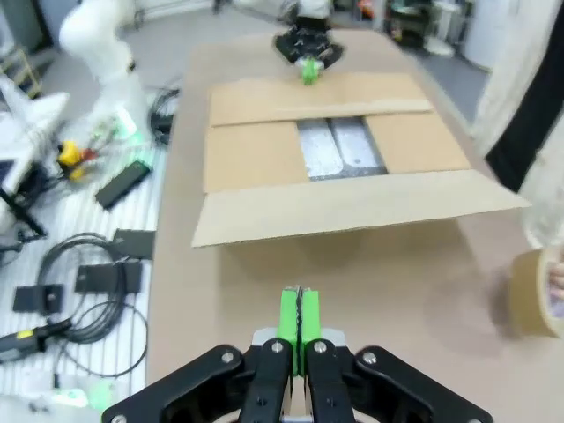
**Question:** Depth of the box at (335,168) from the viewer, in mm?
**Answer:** 424

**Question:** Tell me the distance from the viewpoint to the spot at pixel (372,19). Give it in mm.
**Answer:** 2792

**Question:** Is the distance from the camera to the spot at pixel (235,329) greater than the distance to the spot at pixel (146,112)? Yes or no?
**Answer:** no

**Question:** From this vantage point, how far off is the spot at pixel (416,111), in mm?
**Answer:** 447

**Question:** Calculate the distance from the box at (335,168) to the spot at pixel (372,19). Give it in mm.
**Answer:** 3215

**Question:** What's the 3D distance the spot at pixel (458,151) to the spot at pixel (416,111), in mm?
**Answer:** 95

